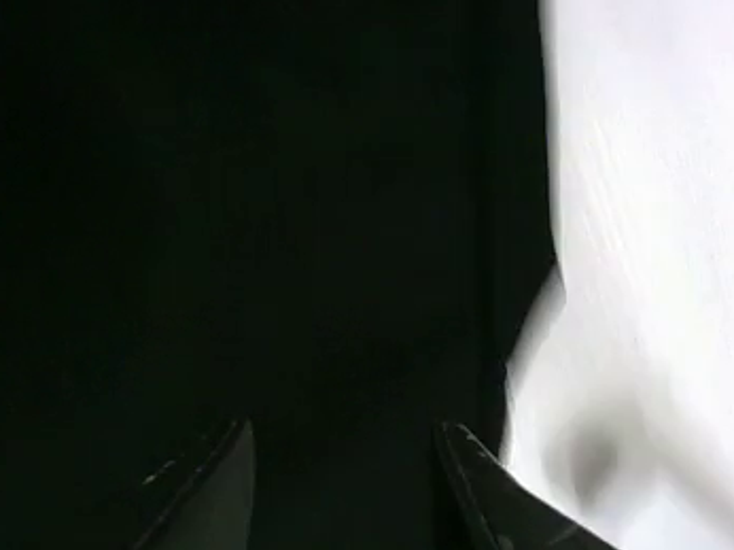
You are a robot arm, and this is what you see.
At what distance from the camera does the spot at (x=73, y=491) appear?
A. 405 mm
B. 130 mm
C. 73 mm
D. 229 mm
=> D
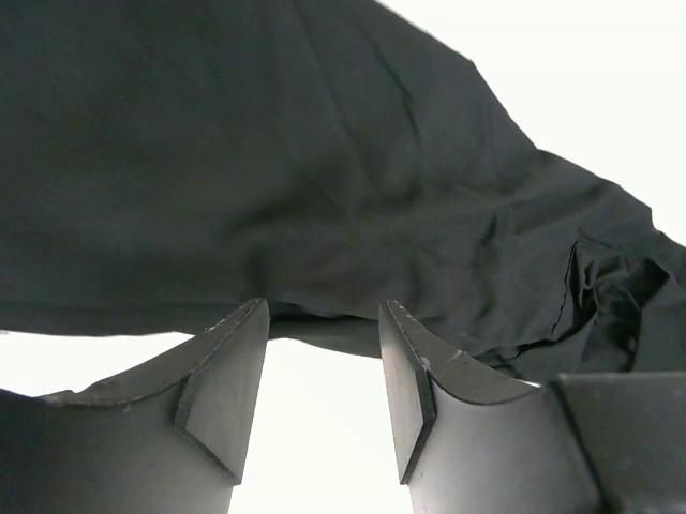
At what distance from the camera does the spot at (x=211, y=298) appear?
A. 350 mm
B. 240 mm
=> B
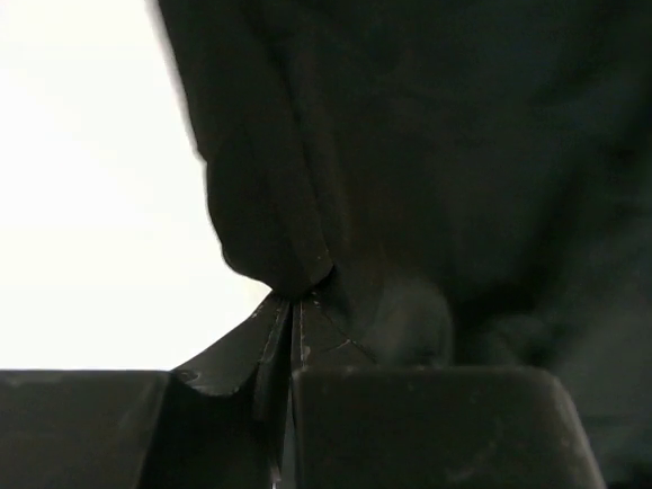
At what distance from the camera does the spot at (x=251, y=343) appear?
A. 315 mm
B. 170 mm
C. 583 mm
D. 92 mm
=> D
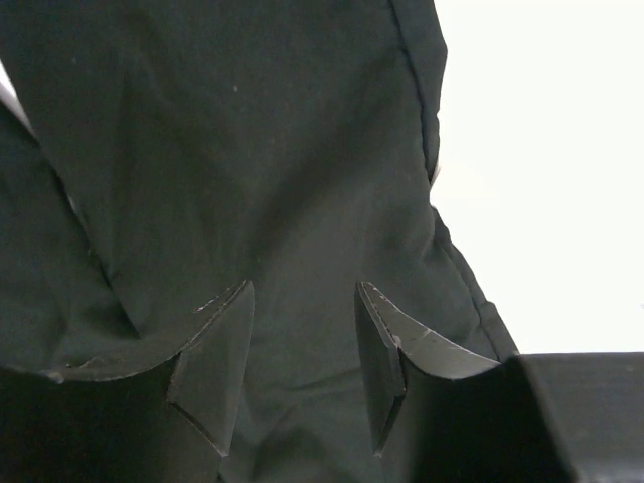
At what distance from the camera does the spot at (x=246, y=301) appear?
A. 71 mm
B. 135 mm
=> B
